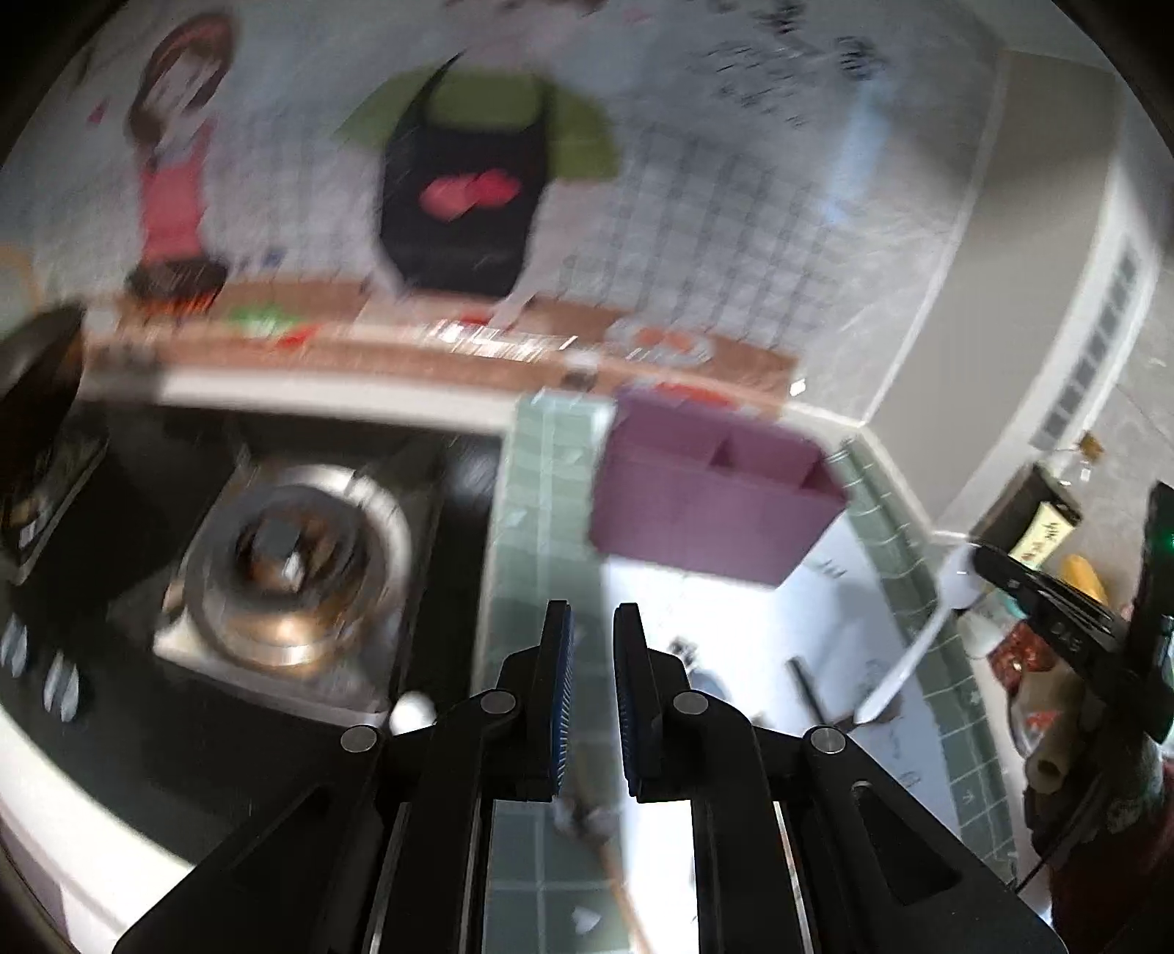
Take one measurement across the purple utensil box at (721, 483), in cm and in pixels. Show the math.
True size ~ 13.0 cm
Edge pixels: (701, 571), (738, 414)
Size in pixels = sqrt((738 - 701)**2 + (571 - 414)**2) = 161 px
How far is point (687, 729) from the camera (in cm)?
6.9
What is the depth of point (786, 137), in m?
0.297
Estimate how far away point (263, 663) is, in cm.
21.3
